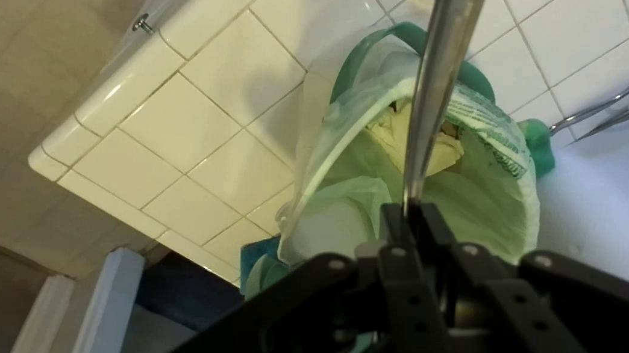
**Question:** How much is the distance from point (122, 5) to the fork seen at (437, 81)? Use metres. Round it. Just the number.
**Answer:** 1.47

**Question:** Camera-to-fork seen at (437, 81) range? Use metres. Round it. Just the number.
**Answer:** 0.14

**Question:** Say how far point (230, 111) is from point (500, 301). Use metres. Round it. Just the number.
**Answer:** 0.50

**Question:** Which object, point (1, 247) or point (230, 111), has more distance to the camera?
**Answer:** point (1, 247)

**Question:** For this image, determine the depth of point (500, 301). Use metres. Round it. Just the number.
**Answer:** 0.09

